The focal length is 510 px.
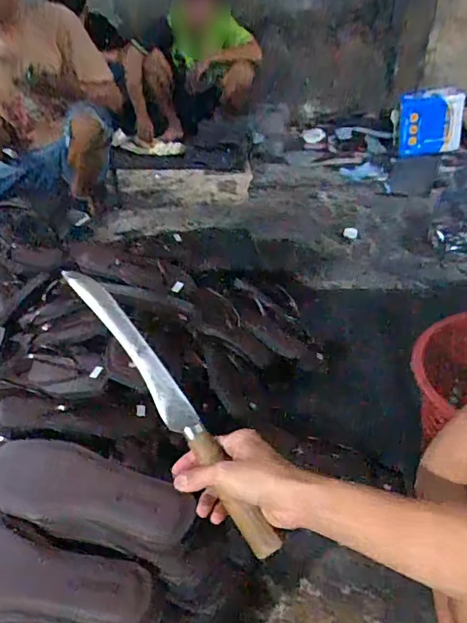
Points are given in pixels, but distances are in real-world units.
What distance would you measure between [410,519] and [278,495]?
10.8 centimetres

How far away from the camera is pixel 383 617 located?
609 mm

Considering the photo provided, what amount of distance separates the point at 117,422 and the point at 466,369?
53.3 centimetres

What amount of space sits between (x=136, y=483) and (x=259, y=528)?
131 millimetres

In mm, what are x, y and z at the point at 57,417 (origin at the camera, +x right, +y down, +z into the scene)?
(-277, 167, 773)

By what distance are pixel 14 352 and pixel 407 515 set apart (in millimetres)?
693

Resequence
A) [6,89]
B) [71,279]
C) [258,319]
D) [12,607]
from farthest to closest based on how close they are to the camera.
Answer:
[6,89], [258,319], [71,279], [12,607]

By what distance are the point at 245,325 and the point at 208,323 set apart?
0.209ft

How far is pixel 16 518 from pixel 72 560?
0.265 ft

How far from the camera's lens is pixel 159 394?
0.506 metres

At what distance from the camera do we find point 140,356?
0.517 metres

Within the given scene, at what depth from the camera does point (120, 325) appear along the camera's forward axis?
20.50 inches

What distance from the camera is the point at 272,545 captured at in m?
0.453

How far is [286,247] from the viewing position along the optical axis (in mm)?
839

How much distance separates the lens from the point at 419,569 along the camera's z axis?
1.278 feet

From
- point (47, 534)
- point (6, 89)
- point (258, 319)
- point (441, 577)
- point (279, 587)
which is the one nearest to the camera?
point (441, 577)

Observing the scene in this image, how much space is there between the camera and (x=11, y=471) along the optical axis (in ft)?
1.653

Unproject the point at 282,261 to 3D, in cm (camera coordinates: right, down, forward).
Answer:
(7.9, -7.9, 85.8)

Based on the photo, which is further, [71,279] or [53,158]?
[53,158]

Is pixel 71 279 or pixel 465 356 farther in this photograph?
pixel 465 356

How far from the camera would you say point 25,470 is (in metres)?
0.505

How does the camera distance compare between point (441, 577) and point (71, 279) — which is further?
point (71, 279)

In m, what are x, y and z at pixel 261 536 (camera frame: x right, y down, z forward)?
(0.026, 0.210, 0.455)
